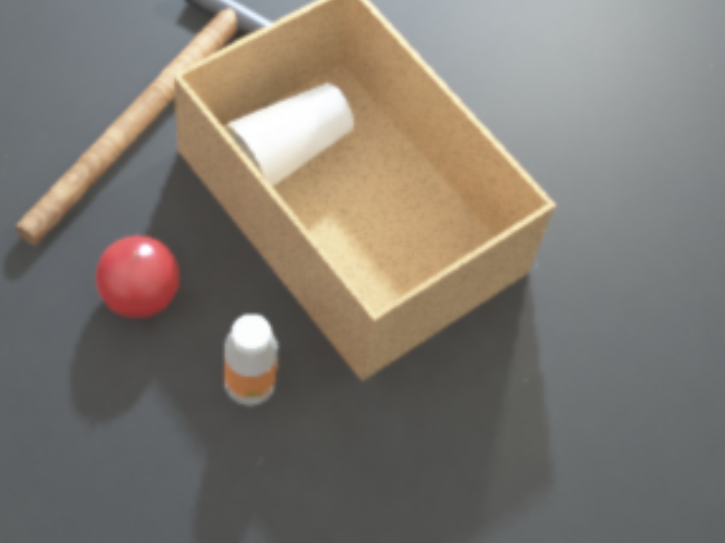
[INFO] the hammer at [142, 107]–the bottle at [251, 362] distance: 0.32 m
[INFO] depth at the hammer at [142, 107]: 1.31 m
[INFO] range pixel [344, 238] to the cup at [291, 132]: 0.11 m
[INFO] pixel [286, 178] depth from viewpoint: 1.31 m
[INFO] pixel [352, 77] range from camera: 1.38 m
[INFO] the bottle at [251, 362] depth from viewpoint: 1.13 m
[INFO] pixel [352, 77]–pixel [286, 178] distance: 0.14 m
